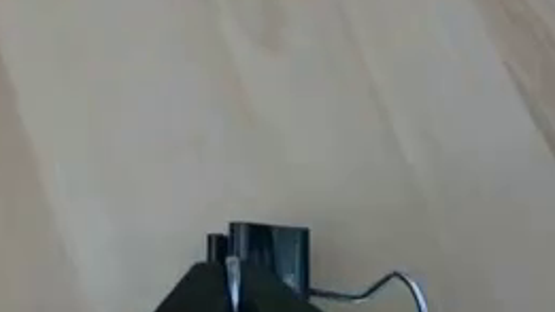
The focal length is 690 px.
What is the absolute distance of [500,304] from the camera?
12.8cm

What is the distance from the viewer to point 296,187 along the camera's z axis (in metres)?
0.135

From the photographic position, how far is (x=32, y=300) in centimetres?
13.5

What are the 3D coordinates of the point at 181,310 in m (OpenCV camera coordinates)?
(-0.012, 0.020, 0.085)

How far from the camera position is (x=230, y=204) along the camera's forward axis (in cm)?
13.6

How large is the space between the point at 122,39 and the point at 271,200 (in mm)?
47

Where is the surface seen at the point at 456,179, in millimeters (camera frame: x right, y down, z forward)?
(32, 4, 133)

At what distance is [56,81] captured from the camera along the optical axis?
5.67 inches

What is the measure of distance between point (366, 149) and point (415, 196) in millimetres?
12

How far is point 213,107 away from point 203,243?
0.090 ft

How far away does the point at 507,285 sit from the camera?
12.8 centimetres

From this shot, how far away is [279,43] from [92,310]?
6.6 centimetres

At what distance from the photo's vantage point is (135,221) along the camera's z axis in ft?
0.448

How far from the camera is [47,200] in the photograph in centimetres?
13.9

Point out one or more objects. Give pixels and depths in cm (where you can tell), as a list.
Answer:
- counter (9, 109): 14.4 cm
- black clip (273, 251)
